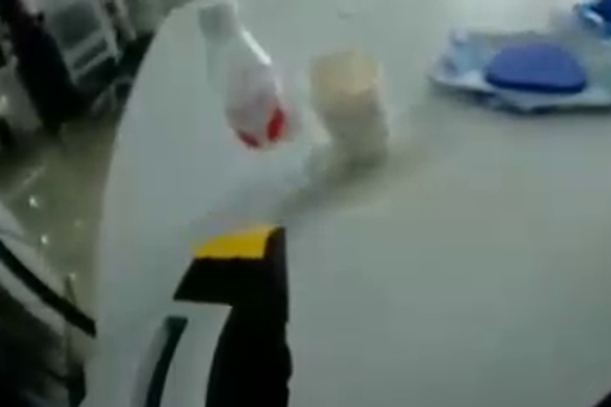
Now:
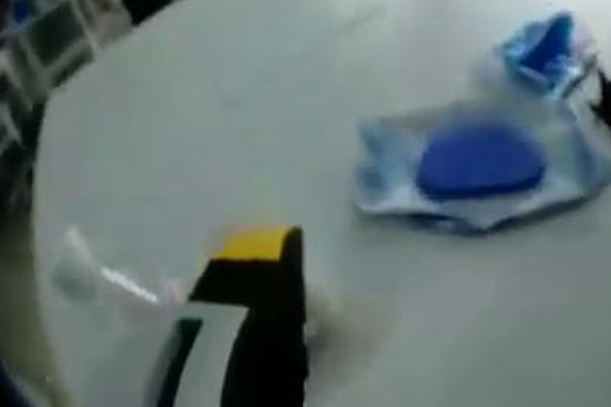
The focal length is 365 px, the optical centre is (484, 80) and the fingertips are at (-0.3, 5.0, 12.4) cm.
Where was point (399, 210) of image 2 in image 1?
[467, 87]
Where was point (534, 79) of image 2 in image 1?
[595, 21]
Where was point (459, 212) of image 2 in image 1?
[511, 96]
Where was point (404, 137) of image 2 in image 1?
[483, 43]
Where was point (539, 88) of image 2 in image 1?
[599, 30]
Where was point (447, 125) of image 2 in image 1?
[518, 41]
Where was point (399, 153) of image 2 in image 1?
[476, 52]
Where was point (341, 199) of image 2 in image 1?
[424, 78]
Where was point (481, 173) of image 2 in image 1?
[536, 75]
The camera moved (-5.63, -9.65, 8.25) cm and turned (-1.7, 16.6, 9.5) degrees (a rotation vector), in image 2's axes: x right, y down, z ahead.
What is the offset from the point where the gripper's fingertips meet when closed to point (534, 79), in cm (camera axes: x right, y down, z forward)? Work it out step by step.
Same point in image 1: (595, 21)
Lens distortion: small
Without the rotation = (595, 21) rotated by (1.7, -16.6, -9.5) degrees = (475, 4)
Shift in y = 4 − 79 = -75 px
Pixels from centre = 4 − 80 = -76 px
Depth = (focal length × move down − pixels from centre × move ahead) ÷ shift = (365 × (-9.65) − (-76) × 8.25) ÷ (-75) = (-3522.25 − (-627)) ÷ (-75) = -2895.25 ÷ (-75) = 38.6 cm
Right of the camera = (x − centre x) × depth ÷ focal length = (534 − 484) × 38.6 ÷ 365 = 5.3 cm
Down from the camera = (y − centre y) × depth ÷ focal length = (79 − 80) × 38.6 ÷ 365 = -0.1 cm
Offset = (right, down, depth) − fingertips = (5.3, -0.1, 38.6) − (-0.3, 5.0, 12.4) = (5.6, -5.1, 26.2) cm
Is that point where the fingertips would close? no
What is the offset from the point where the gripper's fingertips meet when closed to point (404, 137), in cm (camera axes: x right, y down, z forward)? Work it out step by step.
Same point in image 1: (483, 43)
Lens distortion: small
Without the rotation = (483, 43) rotated by (1.7, -16.6, -9.5) degrees = (367, 40)
Shift in y = 40 − 137 = -97 px
Pixels from centre = 40 − 80 = -40 px
Depth = (focal length × move down − pixels from centre × move ahead) ÷ shift = (365 × (-9.65) − (-40) × 8.25) ÷ (-97) = (-3522.25 − (-330)) ÷ (-97) = -3192.25 ÷ (-97) = 32.9 cm
Right of the camera ≈ -7.4 cm
Down from the camera ≈ 5.3 cm
Offset = (right, down, depth) − fingertips = (-7.4, 5.3, 32.9) − (-0.3, 5.0, 12.4) = (-7.1, 0.3, 20.5) cm
Is that point where the fingertips would close? no
